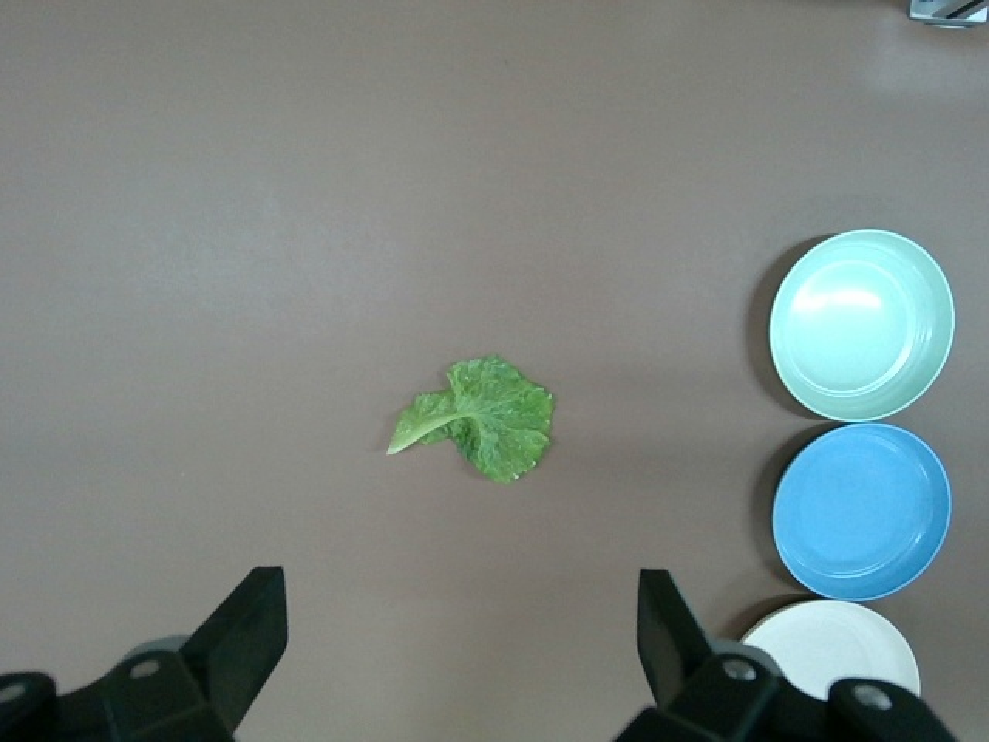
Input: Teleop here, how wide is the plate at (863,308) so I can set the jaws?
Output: Around 197 mm, I'd say.
